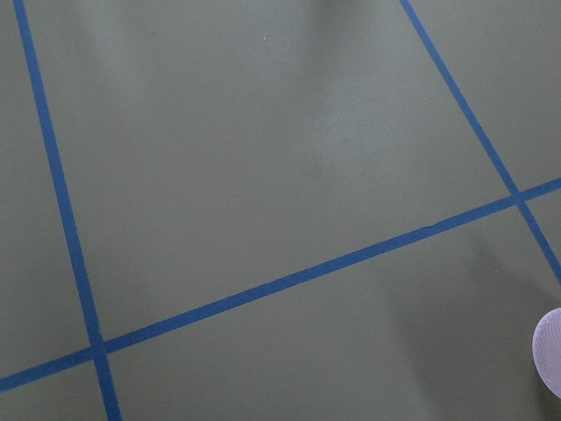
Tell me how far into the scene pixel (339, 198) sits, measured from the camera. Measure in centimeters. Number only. 40.3
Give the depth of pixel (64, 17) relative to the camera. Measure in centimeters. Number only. 44.0
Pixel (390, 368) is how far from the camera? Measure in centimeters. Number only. 35.8
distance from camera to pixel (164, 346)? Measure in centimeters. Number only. 34.8
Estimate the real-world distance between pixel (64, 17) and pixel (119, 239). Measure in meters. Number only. 0.251
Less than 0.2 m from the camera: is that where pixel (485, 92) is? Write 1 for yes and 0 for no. 0
